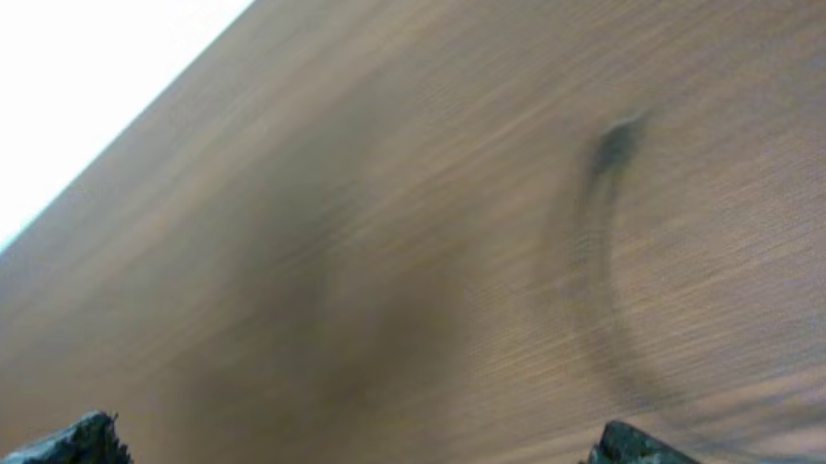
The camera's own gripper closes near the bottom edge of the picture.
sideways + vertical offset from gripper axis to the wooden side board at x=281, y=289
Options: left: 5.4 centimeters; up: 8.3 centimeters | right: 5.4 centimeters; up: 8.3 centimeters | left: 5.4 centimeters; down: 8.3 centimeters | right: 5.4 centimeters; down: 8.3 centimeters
left: 5.4 centimeters; down: 8.3 centimeters
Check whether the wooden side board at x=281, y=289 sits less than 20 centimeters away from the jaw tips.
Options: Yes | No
No
